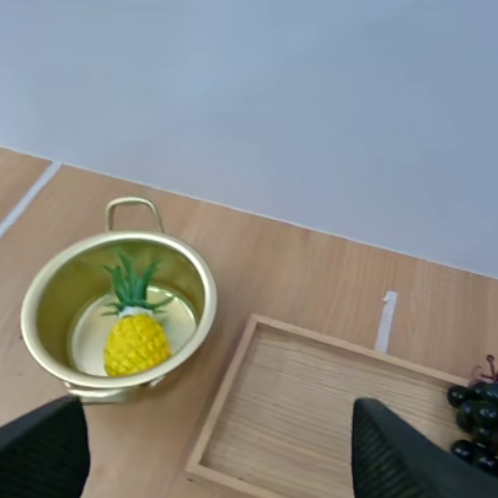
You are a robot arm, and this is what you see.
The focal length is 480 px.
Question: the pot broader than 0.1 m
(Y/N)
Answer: Y

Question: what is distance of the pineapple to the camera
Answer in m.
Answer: 0.405 m

